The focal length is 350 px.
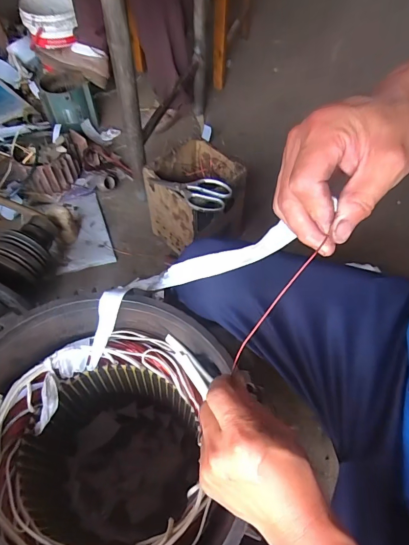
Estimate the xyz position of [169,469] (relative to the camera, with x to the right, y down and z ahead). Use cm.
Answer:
(-7.6, 41.8, 69.5)

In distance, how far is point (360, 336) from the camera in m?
0.39

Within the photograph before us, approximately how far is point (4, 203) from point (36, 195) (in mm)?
150

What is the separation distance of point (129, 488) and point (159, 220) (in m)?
0.67

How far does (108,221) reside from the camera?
113.7 centimetres

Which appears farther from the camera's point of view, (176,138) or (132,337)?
(176,138)

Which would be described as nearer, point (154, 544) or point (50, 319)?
point (154, 544)

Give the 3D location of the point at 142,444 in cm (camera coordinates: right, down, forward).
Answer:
(-14.2, 39.1, 75.0)

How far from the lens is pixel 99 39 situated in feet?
4.29

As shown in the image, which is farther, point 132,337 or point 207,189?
point 207,189

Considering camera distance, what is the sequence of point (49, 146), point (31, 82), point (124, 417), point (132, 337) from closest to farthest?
1. point (132, 337)
2. point (124, 417)
3. point (49, 146)
4. point (31, 82)

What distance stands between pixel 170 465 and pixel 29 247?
1.996 feet

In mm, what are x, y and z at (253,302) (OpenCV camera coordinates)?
(56, 37, 415)

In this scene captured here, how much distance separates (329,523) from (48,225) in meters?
0.91

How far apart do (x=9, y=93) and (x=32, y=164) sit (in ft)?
1.61

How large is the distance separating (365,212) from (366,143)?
44 mm

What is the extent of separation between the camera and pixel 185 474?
687 mm

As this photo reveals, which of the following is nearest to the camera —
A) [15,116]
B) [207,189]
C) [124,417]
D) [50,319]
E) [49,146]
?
[50,319]

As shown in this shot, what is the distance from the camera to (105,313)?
1.509 ft

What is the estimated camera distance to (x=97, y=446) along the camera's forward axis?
2.237 ft

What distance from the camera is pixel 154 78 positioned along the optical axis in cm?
126.9

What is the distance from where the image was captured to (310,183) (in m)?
0.25

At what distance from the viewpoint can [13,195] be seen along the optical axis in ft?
3.71
